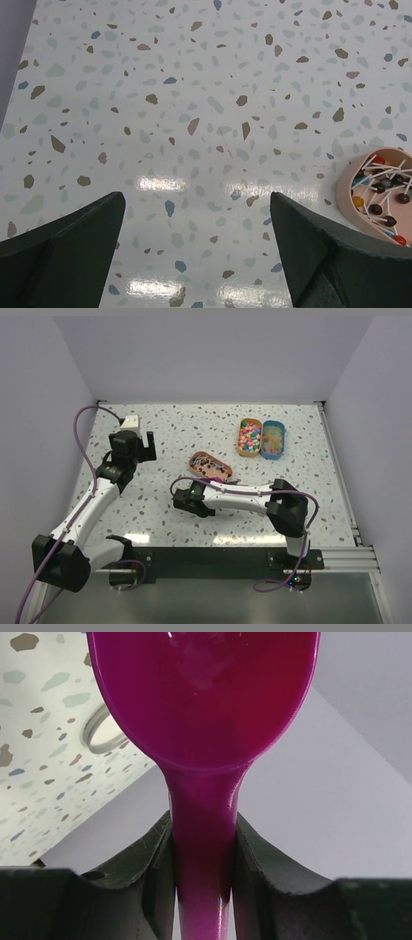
Which is farther away in this picture, the surface at 320,781 or the purple scoop at 200,678? surface at 320,781
What's the spatial distance between the surface at 239,912 and the purple scoop at 200,678 in metres? Number only. 0.071
Give me the direct distance from the surface at 169,664 to the surface at 121,853. In metres, please. Number only. 0.055
Kindly provide the distance between the surface at 66,748 and the surface at 124,807. In metres, please. Number only. 0.339
distance from camera to the surface at 121,853 in metres? Number only. 0.092
